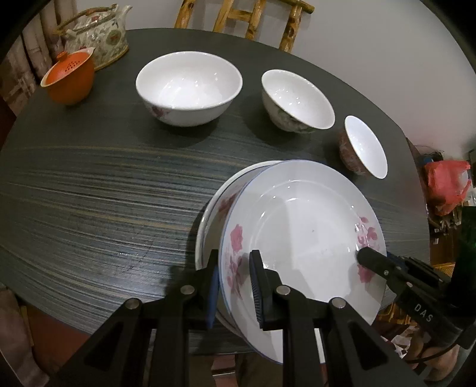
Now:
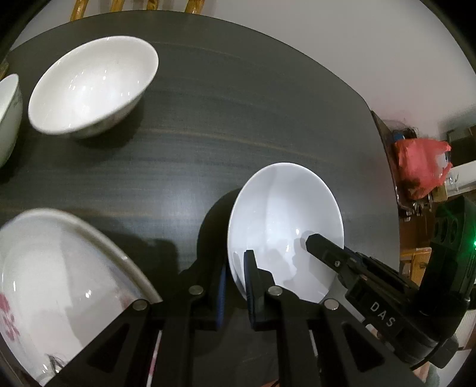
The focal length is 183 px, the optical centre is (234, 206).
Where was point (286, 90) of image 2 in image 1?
hidden
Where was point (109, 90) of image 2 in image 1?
[290, 107]
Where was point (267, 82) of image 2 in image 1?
hidden
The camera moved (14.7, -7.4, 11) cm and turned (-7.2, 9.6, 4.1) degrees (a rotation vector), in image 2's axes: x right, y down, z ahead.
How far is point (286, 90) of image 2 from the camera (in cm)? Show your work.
In image 1: hidden, so can't triangulate
Depth by eye ≈ 23.3 cm
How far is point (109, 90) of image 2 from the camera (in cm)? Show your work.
In image 1: (290, 107)
Lens distortion: too large to triangulate
Depth by eye ≈ 11.2 cm
